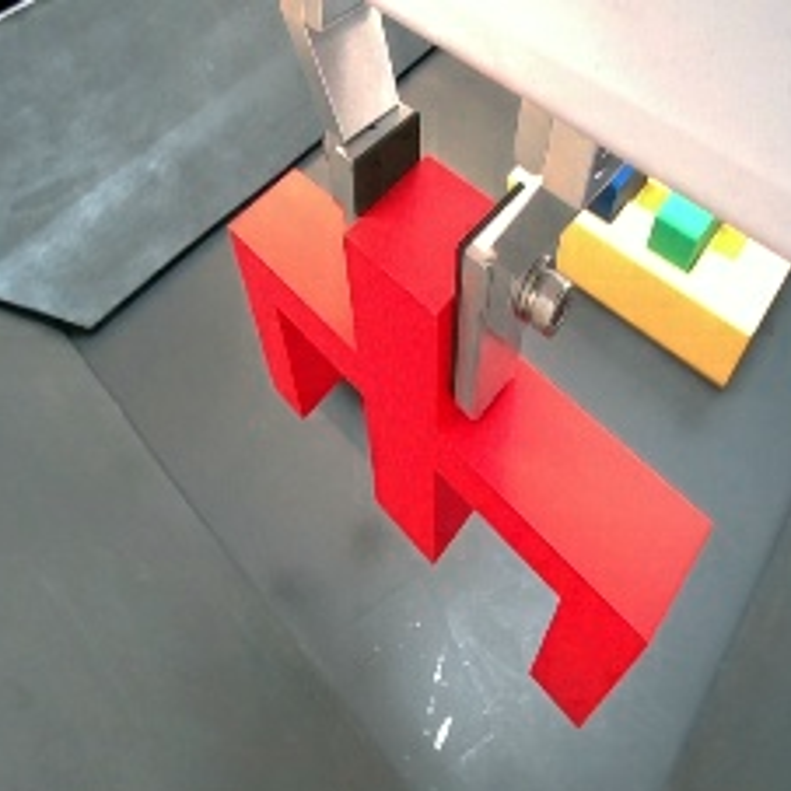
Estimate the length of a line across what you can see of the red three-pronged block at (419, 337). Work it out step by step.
Real span ≈ 15.5 cm
Endpoints: (283, 183), (664, 612)
Span in the image = √((664 - 283)² + (612 - 183)²) = 574 px
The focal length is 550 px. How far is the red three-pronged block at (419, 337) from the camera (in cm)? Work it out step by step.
Distance = focal length × real span / span in the image = 550 × 15.5 / 574 = 14.9 cm
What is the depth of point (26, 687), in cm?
26.4
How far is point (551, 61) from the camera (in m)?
0.069
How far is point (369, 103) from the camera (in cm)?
12.7
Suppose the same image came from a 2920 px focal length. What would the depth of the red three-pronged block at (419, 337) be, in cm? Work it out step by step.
Distance = focal length × real span / span in the image = 2920 × 15.5 / 574 = 78.9 cm
